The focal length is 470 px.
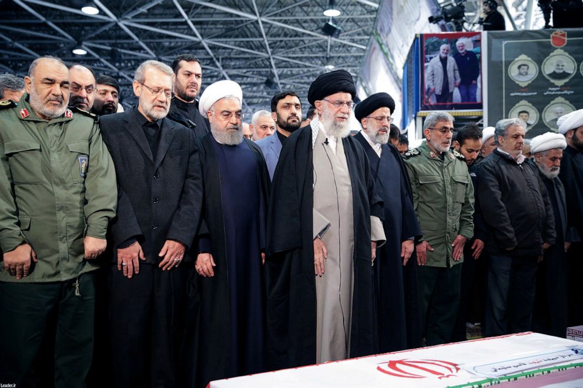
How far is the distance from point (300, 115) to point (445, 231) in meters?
1.52

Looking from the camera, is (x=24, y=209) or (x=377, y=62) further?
(x=377, y=62)

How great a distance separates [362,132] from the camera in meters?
3.51

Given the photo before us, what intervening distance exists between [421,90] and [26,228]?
16.2 feet

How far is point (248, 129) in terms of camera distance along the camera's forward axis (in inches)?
249

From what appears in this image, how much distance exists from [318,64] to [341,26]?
3.34m

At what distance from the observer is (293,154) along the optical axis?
2889mm

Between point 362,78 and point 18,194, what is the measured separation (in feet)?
45.4

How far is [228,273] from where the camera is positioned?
281cm

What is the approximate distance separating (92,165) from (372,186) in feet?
5.64

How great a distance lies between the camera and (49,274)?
2318 mm

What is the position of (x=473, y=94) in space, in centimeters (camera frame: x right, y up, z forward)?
(231, 127, 595)

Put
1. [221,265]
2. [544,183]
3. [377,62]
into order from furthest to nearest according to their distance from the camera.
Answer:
1. [377,62]
2. [544,183]
3. [221,265]

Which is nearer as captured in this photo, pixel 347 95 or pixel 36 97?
pixel 36 97

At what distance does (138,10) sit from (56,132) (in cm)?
1024

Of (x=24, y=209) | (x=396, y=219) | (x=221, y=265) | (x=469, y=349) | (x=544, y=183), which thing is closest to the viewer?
(x=469, y=349)

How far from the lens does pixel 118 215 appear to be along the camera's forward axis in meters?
2.54

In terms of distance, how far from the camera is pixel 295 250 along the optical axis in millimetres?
2732

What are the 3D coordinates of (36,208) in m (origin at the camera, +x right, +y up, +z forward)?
(-1.27, -0.07, 2.34)

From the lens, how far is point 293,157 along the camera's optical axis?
288 cm

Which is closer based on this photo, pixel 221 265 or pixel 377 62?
pixel 221 265

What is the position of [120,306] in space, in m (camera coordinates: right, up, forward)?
(-0.92, -0.60, 2.52)

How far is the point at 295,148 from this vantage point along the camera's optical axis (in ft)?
9.57
